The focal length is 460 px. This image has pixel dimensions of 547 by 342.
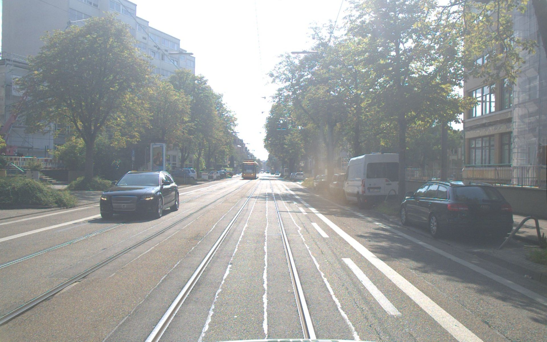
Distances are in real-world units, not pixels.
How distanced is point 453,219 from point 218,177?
227ft

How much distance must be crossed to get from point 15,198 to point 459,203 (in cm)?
1542

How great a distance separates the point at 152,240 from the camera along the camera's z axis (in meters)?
9.99

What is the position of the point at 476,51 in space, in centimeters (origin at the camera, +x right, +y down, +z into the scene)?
(508, -286, 1180)

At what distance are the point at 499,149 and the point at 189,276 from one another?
35776mm

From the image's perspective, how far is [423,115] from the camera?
60.8ft

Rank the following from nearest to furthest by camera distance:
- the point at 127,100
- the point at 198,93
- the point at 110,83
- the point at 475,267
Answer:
the point at 475,267 → the point at 110,83 → the point at 127,100 → the point at 198,93

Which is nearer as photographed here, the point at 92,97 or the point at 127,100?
the point at 92,97

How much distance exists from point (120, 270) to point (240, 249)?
2.59 metres

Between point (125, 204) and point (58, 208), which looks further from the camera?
point (58, 208)

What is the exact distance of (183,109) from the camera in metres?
48.4

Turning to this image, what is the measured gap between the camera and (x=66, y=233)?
36.1ft

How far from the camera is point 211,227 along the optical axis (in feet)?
40.0

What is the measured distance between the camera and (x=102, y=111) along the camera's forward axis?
2836 cm

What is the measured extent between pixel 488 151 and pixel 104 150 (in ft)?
109

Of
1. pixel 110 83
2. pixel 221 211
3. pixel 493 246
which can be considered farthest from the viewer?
pixel 110 83

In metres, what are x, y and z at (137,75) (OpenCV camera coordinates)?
(-8.71, -5.48, 28.57)

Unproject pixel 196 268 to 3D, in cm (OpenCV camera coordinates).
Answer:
(-127, 148, 714)

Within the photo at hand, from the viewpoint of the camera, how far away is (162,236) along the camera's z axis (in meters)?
10.6

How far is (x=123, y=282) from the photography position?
20.1 ft

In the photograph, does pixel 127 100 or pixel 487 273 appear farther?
pixel 127 100

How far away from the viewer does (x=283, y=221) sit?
46.9 ft

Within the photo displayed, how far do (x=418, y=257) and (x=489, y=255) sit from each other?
171cm
